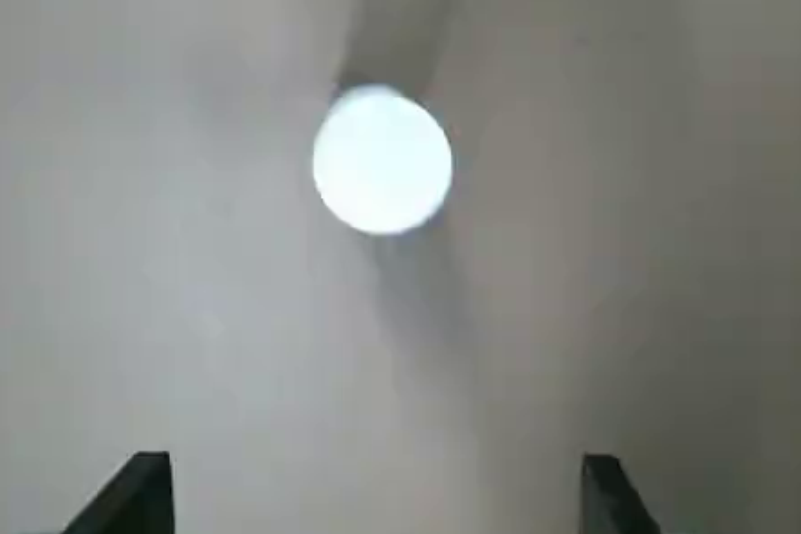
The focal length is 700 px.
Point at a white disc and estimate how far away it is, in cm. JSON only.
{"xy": [381, 161], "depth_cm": 30.2}
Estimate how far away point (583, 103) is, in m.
0.482
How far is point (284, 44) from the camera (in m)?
0.454
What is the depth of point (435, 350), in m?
0.516
